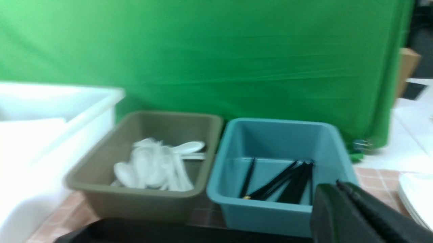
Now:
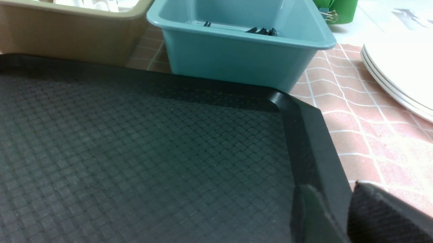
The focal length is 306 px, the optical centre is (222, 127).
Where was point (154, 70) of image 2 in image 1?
[211, 223]
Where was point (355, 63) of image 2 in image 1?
[394, 195]
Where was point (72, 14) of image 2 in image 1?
[152, 196]
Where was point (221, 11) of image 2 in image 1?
[265, 149]
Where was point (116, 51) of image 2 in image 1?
[182, 214]
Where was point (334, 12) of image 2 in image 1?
[369, 141]
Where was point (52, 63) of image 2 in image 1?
[134, 226]
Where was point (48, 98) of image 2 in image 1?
out of view
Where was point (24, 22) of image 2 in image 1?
[116, 201]
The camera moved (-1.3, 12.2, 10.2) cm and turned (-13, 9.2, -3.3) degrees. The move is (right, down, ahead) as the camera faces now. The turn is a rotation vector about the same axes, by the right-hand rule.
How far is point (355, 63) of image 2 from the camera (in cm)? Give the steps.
Same point in image 1: (394, 195)
Lens distortion: small
Corrected for the turn = (394, 195) rotated by (13, -9.2, 3.3) degrees = (329, 130)
Disparity in y = 130 - 63 = 67 px
Pixels from centre = 130 - 127 = 3 px
Depth = (focal length * move down - pixels from centre * move ahead) / disparity = (306 * 12.2 - 3 * 10.2) / 67 = (3733.2 - 30.6) / 67 = 3702.6 / 67 = 55.3 cm
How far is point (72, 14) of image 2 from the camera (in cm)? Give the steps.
Same point in image 1: (152, 196)
Lens distortion: small
Corrected for the turn = (152, 196) rotated by (13, -9.2, 3.3) degrees = (98, 121)
Disparity in y = 121 - 14 = 107 px
Pixels from centre = 121 - 127 = -6 px
Depth = (focal length * move down - pixels from centre * move ahead) / disparity = (306 * 12.2 - (-6) * 10.2) / 107 = (3733.2 - (-61.2)) / 107 = 3794.4 / 107 = 35.5 cm
